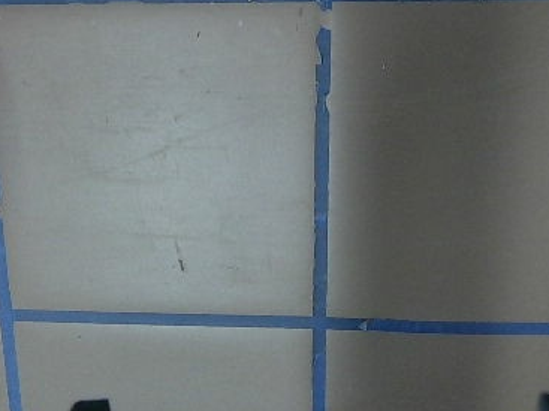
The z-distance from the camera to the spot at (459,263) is 51 centimeters.
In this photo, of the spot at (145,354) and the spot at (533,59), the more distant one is the spot at (145,354).
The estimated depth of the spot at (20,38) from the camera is 48 centimeters.
